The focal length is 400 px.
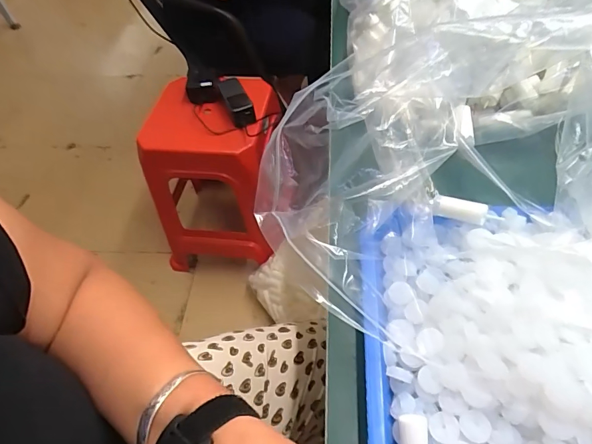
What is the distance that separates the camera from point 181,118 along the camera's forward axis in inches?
39.47

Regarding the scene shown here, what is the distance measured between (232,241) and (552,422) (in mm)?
961

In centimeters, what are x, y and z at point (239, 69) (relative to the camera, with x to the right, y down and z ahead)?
(-17.7, -48.0, 126.4)

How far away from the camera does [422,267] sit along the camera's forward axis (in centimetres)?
38.1

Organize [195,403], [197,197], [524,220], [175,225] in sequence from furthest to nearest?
1. [197,197]
2. [175,225]
3. [524,220]
4. [195,403]

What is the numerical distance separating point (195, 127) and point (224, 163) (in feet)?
0.424

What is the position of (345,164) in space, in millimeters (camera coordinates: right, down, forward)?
(47, -54, 371)

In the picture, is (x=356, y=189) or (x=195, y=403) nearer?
(x=195, y=403)

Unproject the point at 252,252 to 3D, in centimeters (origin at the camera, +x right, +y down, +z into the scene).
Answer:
(-12.3, 8.6, 114.8)

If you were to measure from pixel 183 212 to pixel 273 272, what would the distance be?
2.065 feet

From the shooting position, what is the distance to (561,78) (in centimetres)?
44.0

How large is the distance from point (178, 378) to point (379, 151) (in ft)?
0.905

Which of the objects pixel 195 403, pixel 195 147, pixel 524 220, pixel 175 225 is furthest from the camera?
pixel 175 225

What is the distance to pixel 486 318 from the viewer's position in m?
0.306

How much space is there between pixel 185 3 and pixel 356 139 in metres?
0.983

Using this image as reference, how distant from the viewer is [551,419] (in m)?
0.253

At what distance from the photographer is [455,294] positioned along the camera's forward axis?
33.0 centimetres

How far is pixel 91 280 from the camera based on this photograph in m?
0.324

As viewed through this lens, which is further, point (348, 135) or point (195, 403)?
point (348, 135)

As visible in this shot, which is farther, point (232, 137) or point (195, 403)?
point (232, 137)

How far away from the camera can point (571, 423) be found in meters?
0.249

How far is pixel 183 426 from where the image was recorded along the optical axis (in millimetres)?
237

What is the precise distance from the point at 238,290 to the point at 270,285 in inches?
9.11
